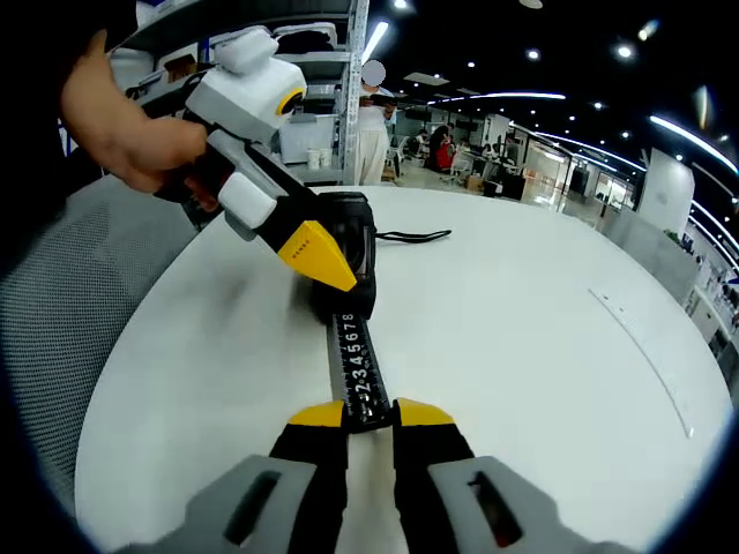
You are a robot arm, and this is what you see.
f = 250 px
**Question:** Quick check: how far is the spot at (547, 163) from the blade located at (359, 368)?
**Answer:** Approximately 234.2 inches.

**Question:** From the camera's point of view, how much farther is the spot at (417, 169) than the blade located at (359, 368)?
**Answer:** Approximately 173.4 inches.

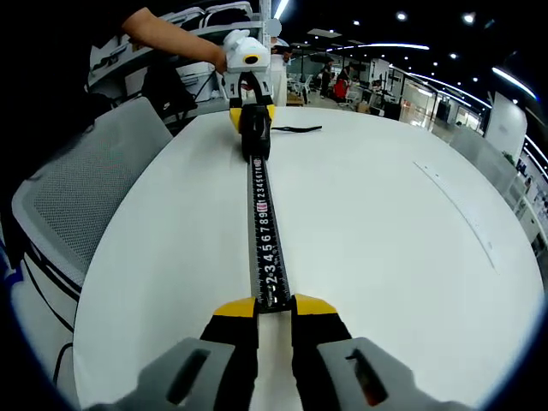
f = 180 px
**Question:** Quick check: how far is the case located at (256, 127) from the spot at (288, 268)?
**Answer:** Approximately 8.1 inches.

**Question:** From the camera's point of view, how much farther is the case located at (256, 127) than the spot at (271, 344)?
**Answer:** Approximately 5.7 inches.

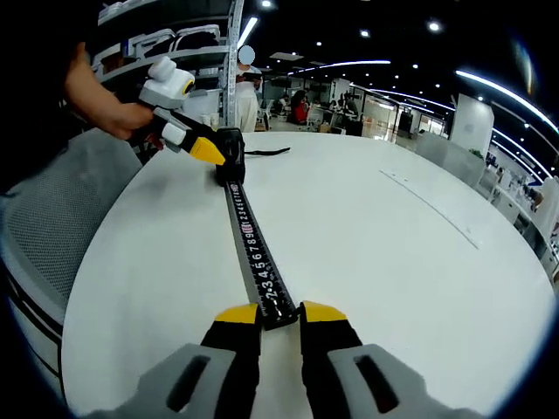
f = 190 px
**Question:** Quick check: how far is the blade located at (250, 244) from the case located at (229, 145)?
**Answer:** Approximately 6.7 inches.

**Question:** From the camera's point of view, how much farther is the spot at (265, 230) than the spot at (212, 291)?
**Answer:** Approximately 2.7 inches.

